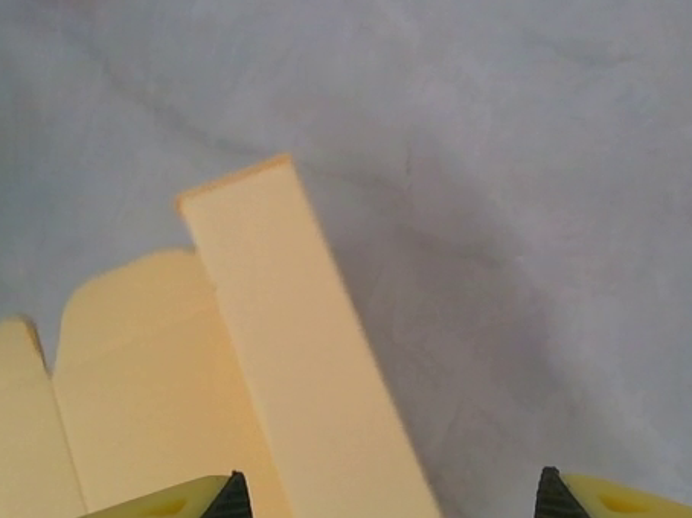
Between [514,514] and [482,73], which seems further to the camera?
[482,73]

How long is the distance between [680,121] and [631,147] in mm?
32

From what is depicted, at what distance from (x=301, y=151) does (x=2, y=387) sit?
18.6cm

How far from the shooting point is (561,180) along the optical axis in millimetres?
303

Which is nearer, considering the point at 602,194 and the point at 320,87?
the point at 602,194

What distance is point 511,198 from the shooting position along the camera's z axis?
0.302 metres

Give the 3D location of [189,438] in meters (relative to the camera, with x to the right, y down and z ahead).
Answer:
(-0.072, 0.083, 0.278)

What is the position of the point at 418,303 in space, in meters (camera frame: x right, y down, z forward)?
(0.035, 0.022, 0.289)

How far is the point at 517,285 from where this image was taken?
288 millimetres

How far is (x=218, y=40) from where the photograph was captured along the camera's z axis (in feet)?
1.130

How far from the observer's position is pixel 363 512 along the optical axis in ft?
0.542

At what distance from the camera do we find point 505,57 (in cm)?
32.7

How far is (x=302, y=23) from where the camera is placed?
1.127ft

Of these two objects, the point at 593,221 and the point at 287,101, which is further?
the point at 287,101

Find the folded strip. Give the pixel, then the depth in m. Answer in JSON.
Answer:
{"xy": [307, 389], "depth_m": 0.178}

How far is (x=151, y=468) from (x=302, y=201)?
15.7cm

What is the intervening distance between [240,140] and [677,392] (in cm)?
25.1

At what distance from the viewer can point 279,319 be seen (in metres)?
0.185
